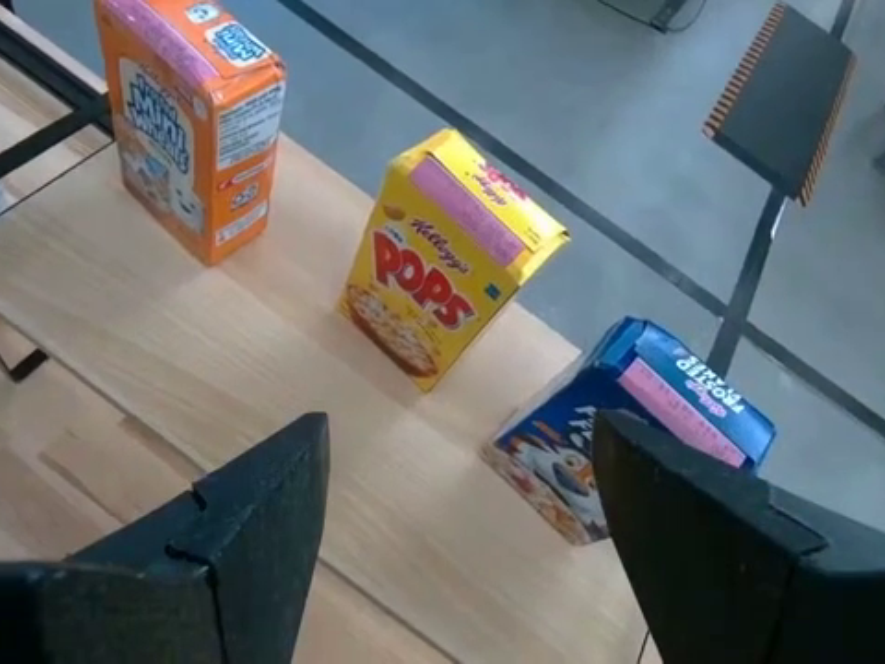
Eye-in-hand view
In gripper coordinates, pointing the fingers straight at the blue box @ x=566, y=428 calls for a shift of 58 mm right and 77 mm down.
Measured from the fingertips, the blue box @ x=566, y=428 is 167 mm away.
